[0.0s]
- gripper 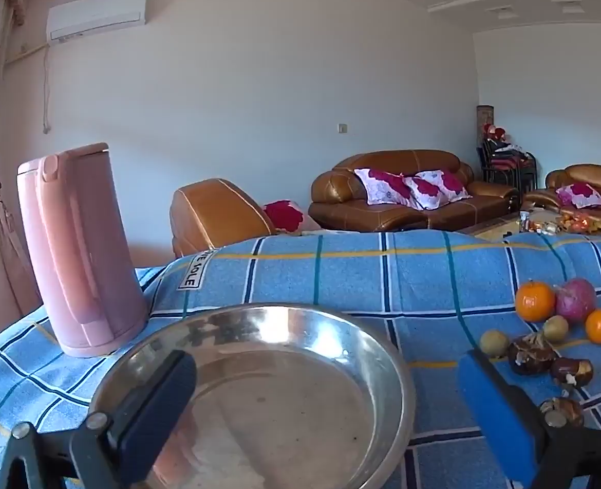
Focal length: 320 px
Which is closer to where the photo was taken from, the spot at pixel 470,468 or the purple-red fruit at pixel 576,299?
The spot at pixel 470,468
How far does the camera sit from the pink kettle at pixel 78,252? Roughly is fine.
About 225 mm
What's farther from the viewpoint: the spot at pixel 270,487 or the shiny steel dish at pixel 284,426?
The shiny steel dish at pixel 284,426
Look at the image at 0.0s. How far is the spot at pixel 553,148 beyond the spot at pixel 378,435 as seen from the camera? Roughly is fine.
About 2721 mm
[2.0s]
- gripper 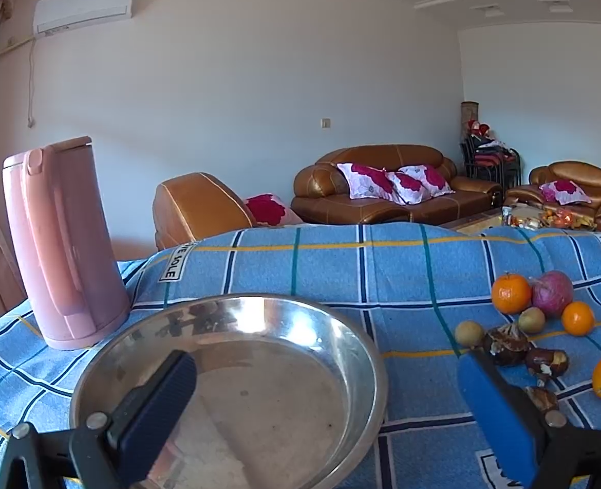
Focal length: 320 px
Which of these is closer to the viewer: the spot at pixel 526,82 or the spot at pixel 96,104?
The spot at pixel 96,104
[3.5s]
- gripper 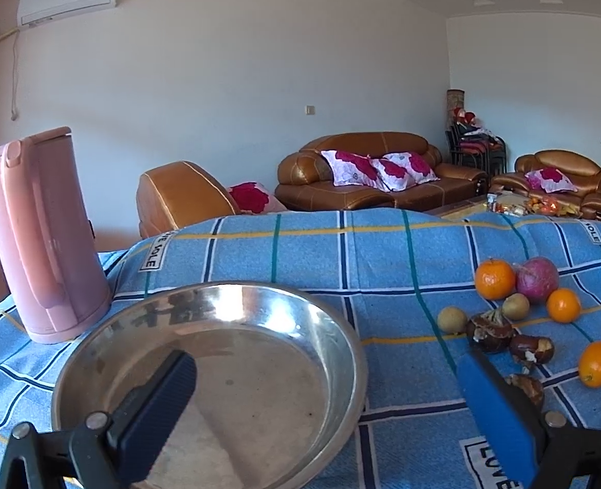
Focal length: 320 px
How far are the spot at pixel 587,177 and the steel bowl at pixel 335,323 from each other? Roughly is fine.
About 3746 mm
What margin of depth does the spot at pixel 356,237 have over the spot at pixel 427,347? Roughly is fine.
About 119 mm
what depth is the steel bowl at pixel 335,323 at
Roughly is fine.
About 230 mm
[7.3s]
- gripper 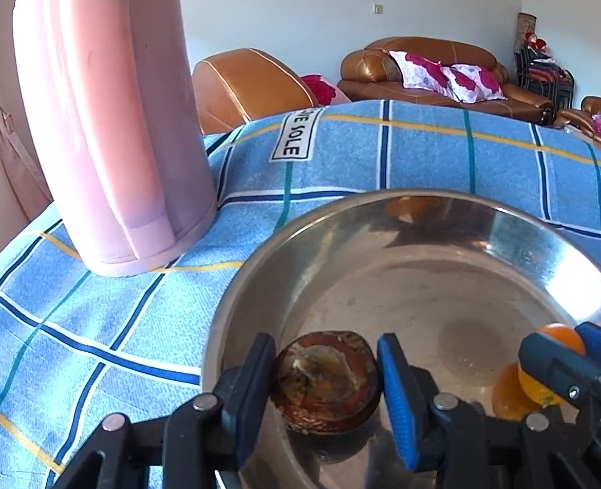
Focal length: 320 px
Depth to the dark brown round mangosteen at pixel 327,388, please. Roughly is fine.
About 98 mm
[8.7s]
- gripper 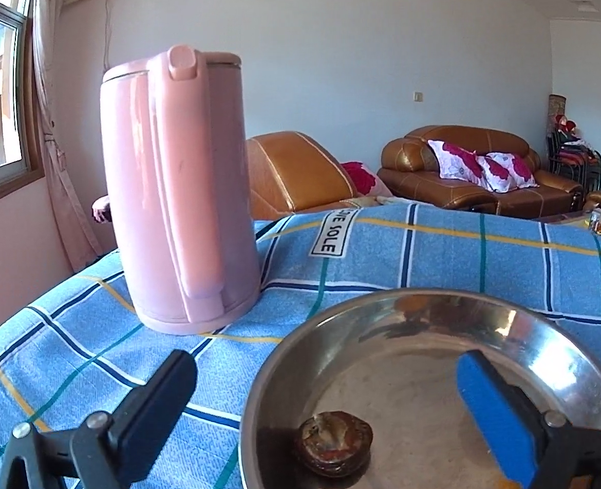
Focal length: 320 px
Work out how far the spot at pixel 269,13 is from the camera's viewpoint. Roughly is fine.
About 1880 mm
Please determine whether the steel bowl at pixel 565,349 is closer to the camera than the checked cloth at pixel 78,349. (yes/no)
Yes
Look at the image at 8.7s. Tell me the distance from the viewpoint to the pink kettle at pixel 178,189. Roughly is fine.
About 156 mm
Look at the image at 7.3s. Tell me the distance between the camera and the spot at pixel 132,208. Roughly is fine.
About 134 mm
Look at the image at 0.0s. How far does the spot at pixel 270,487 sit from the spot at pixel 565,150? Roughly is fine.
About 4390 mm
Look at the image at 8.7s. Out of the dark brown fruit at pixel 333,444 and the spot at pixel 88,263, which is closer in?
The dark brown fruit at pixel 333,444
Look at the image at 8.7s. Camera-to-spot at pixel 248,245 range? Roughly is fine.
About 285 mm
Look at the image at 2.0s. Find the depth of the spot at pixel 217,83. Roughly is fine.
About 2222 mm
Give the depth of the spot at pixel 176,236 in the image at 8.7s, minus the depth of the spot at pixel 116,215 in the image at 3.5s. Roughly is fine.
-1893 mm
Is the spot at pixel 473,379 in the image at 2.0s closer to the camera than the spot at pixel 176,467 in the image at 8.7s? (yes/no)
Yes
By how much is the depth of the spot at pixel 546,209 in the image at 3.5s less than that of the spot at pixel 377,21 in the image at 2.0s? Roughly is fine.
1330 mm
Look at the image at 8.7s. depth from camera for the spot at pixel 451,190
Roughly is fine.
About 1862 mm
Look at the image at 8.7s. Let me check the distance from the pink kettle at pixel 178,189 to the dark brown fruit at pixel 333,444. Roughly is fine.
About 154 mm
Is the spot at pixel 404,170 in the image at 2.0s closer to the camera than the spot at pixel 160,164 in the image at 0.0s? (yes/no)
No
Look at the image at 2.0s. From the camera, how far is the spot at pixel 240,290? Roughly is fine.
About 354 mm
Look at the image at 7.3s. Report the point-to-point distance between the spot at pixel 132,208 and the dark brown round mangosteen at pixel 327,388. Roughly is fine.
About 116 mm
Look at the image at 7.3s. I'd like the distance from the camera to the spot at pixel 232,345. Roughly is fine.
About 123 mm
